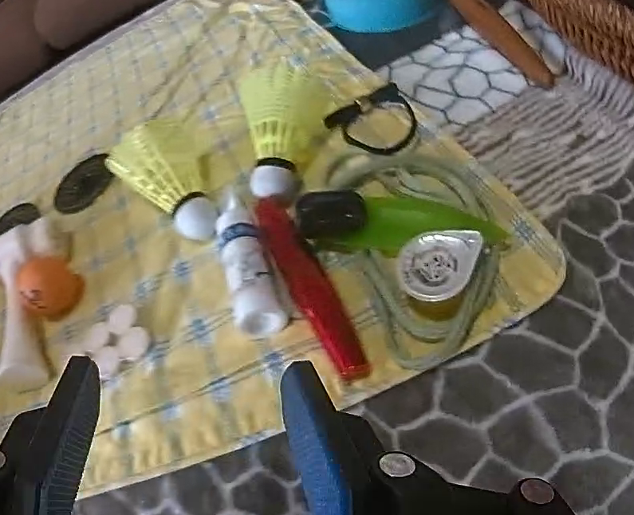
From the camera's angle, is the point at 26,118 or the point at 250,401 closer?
the point at 250,401

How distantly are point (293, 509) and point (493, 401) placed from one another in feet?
0.315

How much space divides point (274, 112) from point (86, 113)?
275 millimetres

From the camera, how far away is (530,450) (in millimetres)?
181

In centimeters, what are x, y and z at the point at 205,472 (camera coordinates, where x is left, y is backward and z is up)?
(4.7, -21.0, -10.1)

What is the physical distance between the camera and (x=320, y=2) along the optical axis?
441mm

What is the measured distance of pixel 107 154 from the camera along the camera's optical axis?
38.2 centimetres

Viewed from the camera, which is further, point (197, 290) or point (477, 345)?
point (197, 290)

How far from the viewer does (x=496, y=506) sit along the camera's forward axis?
3.05 inches

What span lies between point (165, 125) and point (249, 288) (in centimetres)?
13.4

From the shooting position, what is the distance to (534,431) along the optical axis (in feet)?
0.608

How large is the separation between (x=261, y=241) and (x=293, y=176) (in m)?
0.049

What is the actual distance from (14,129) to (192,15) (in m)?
0.255

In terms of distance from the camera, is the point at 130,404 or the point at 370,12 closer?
the point at 130,404

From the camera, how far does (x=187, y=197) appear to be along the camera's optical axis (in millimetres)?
286

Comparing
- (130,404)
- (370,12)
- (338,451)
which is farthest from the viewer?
(370,12)

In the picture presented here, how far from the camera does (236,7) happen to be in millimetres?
479

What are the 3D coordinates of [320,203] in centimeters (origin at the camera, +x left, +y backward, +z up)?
(-0.2, -25.4, 2.8)

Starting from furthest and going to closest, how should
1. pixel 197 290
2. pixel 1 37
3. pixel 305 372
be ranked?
pixel 1 37, pixel 197 290, pixel 305 372

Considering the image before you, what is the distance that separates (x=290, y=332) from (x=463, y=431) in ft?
0.325

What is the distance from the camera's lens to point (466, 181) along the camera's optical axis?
0.857 ft

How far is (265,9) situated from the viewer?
0.459m

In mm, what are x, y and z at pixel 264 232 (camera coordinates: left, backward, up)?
(28, -265, 14)
